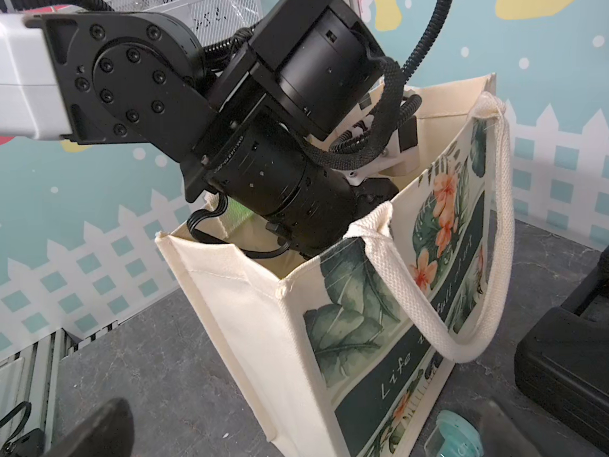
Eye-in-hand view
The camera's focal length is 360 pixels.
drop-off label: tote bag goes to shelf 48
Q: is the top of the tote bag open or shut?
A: open
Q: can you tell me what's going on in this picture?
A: a black and white robot arm is reaching down into a cream tote bag with a leafy floral print, on a dark grey surface in front of a wall decorated with a white picket fence.
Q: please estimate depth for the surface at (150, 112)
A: Somewhere near 18.4cm.
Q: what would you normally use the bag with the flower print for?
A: carrying shopping or other belongings
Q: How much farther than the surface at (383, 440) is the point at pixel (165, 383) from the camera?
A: It's 18.6cm farther away.
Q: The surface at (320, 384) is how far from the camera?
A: I'd estimate 22.4cm.
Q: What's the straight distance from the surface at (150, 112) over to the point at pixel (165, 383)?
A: Roughly 41.8cm.
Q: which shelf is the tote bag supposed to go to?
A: shelf 48
